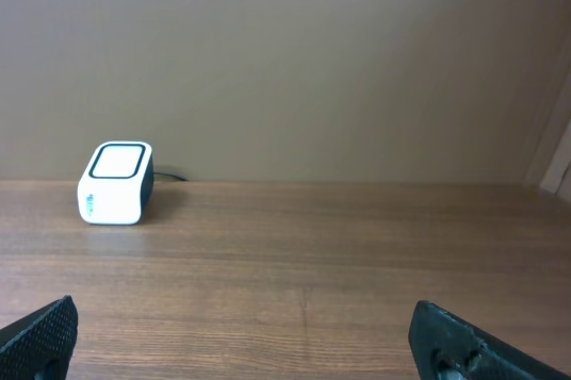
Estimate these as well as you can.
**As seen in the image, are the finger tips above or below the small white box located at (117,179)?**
below

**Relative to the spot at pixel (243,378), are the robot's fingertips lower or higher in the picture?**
higher

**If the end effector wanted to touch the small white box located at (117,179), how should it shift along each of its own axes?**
181 millimetres to the left; 117 millimetres down; 378 millimetres forward

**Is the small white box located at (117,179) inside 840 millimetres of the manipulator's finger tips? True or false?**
true

